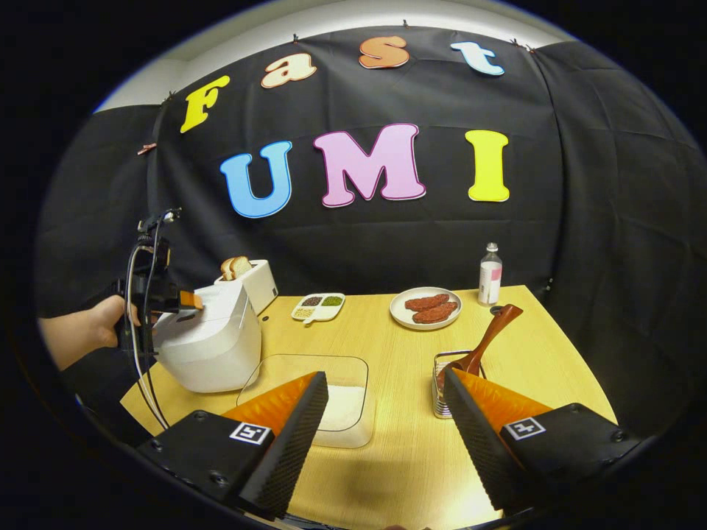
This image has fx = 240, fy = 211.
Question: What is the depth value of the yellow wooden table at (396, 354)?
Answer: 48.2 cm

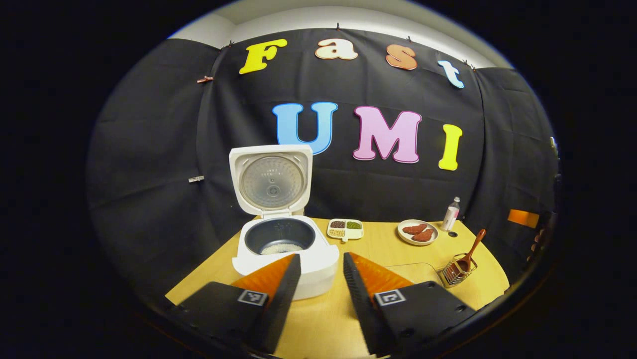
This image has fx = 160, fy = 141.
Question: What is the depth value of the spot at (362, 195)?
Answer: 77.2 cm

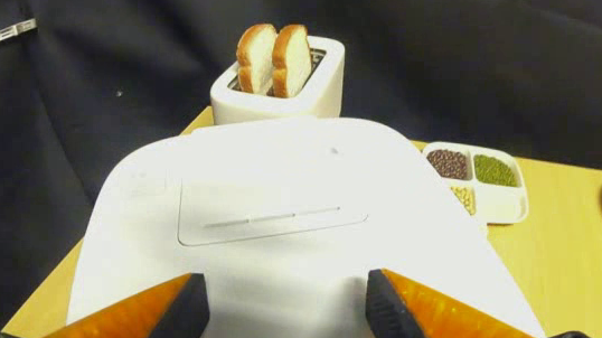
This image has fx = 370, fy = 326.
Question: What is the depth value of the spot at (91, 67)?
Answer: 62.4 cm

